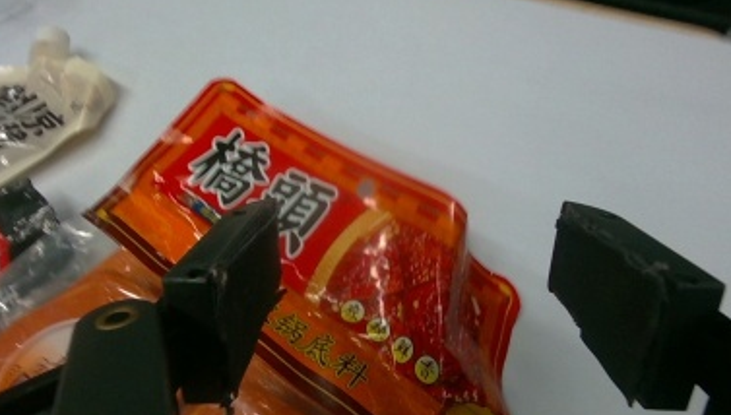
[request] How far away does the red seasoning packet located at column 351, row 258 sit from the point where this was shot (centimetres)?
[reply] 15.7 centimetres
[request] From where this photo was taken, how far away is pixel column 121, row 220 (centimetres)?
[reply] 17.4 centimetres
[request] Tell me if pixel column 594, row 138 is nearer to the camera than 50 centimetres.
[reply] Yes
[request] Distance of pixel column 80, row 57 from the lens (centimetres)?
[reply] 28.5 centimetres
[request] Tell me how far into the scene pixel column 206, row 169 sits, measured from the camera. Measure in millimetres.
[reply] 183 millimetres
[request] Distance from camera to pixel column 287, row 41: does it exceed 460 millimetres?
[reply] No
